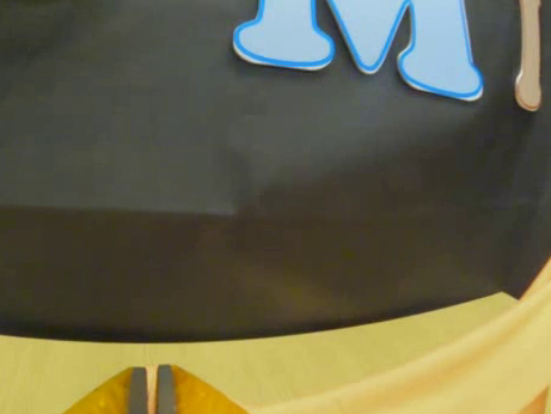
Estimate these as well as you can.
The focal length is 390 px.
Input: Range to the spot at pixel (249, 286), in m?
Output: 0.466
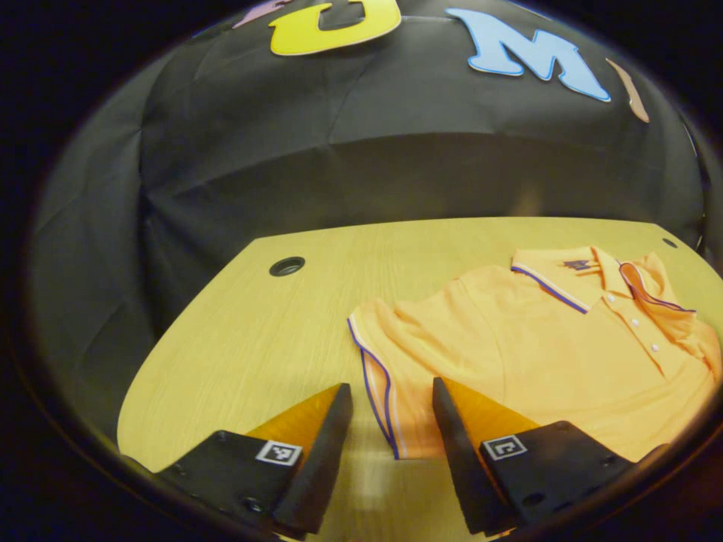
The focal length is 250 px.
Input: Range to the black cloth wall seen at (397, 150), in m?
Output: 0.400
